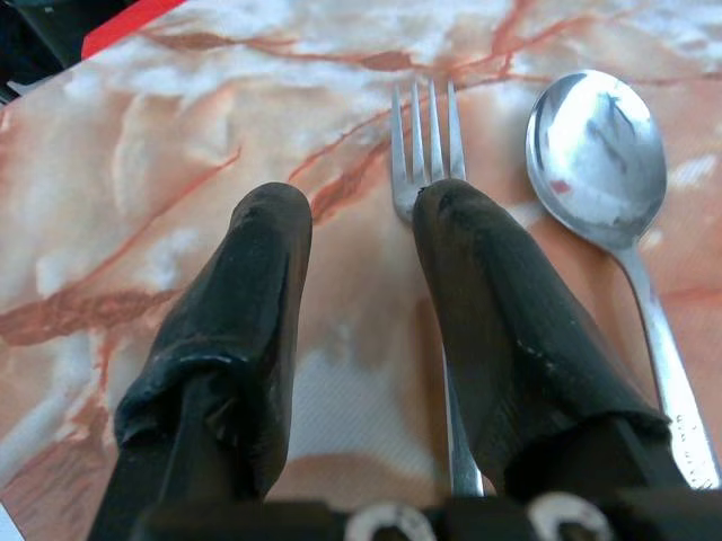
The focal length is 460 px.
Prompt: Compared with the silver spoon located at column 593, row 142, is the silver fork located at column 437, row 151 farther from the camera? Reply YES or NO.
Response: YES

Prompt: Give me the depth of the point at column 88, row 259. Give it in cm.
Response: 15.3 centimetres

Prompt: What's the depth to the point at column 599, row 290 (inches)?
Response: 4.8 inches

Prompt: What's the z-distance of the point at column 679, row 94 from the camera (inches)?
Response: 6.5 inches

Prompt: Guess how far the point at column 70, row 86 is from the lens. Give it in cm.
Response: 21.8 centimetres

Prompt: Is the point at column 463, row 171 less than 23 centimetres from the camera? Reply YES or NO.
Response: YES

